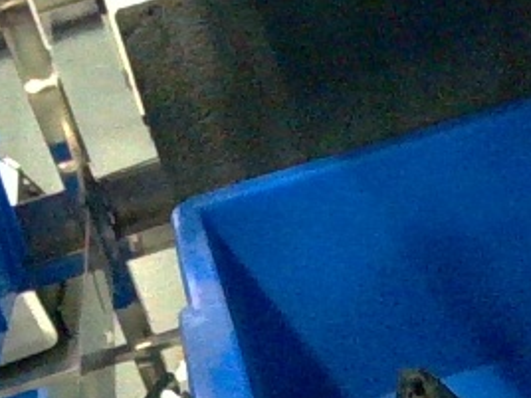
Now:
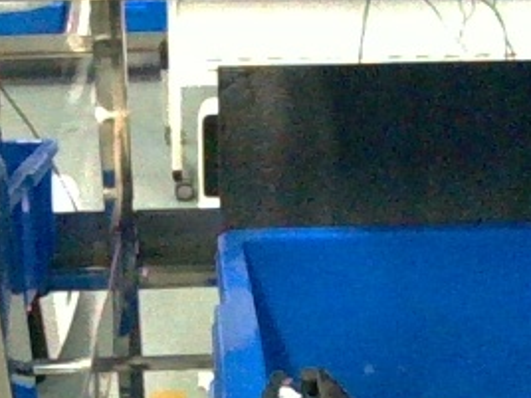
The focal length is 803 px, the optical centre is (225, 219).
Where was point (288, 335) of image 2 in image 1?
[284, 304]
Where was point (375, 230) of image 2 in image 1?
[352, 154]
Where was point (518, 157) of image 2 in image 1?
[499, 23]
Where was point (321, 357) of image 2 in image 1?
[329, 313]
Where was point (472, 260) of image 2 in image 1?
[474, 159]
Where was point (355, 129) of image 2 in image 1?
[298, 42]
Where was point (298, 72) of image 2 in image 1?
out of view
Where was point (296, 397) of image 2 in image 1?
on the gripper
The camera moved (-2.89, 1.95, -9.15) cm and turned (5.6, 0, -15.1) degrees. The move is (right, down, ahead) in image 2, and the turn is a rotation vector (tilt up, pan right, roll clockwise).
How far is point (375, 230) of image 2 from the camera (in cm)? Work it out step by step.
Match in image 1: (352, 154)
Lens distortion: small
Without the rotation = (352, 154) rotated by (-5.6, 0, 15.1) degrees = (354, 267)
Shift in y = 267 − 230 = 37 px
Pixels from centre = 267 − 219 = 48 px
Depth = (focal length × move down − pixels from centre × move ahead) / shift = (803 × 1.95 − 48 × (-9.15)) / 37 = (1565.85 − (-439.2)) / 37 = 2005.05 / 37 = 54.2 cm
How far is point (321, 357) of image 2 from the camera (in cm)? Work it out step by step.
Match in image 1: (329, 313)
Lens distortion: small
Without the rotation = (329, 313) rotated by (-5.6, 0, 15.1) degrees = (292, 417)
Shift in y = 417 − 357 = 60 px
Pixels from centre = 417 − 219 = 198 px
Depth = (focal length × move down − pixels from centre × move ahead) / shift = (803 × 1.95 − 198 × (-9.15)) / 60 = (1565.85 − (-1811.7)) / 60 = 3377.55 / 60 = 56.3 cm
